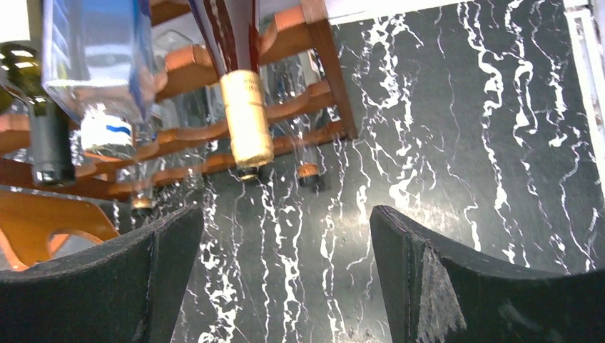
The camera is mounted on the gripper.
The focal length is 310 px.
Q1. I need the bottle at pixel (225, 17) lined up with the gripper without moving the gripper. Should I move it left or right, as it appears in the image?
A1. right

Q2. Will the fingertips go beyond the wine rack at pixel (299, 31) if the gripper is pushed forward 59 mm?
A2. Nope

Q3. Would the gripper's fingertips pass the bottle at pixel (225, 17) on a forward move of 190 mm?
A3. Yep

